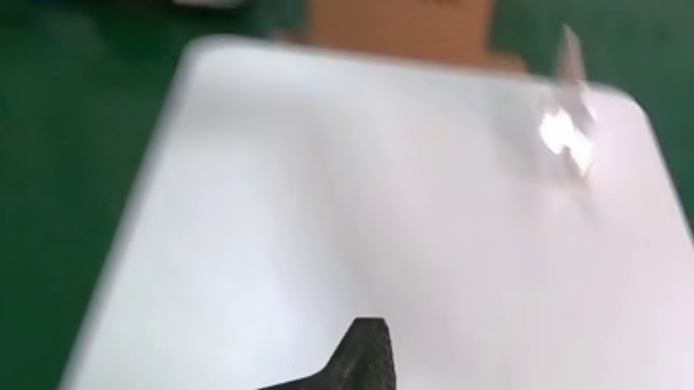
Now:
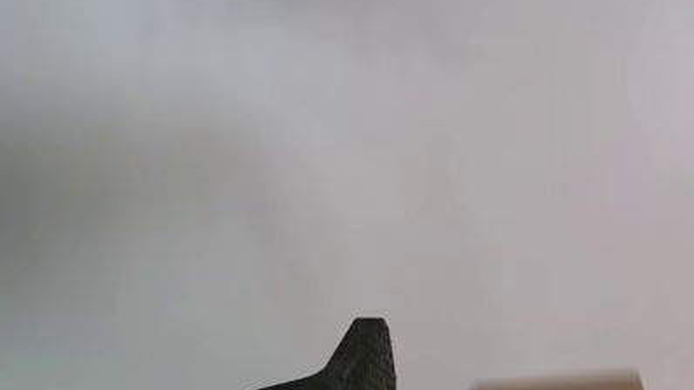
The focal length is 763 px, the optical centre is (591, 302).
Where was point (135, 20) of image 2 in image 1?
[252, 372]
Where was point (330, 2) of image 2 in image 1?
[423, 371]
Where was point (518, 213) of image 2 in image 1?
out of view
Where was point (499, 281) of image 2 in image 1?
out of view
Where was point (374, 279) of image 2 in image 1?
out of view
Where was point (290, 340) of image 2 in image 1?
out of view
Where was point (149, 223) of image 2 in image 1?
out of view
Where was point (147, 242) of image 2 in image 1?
out of view
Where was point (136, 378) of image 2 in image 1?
out of view
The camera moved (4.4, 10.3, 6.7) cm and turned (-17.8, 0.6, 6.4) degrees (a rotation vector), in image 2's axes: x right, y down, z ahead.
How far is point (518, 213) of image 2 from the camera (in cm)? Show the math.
In image 1: out of view, so can't triangulate
Estimated depth: about 51.9 cm
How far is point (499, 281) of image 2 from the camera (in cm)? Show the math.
In image 1: out of view, so can't triangulate
Estimated depth: about 49.5 cm
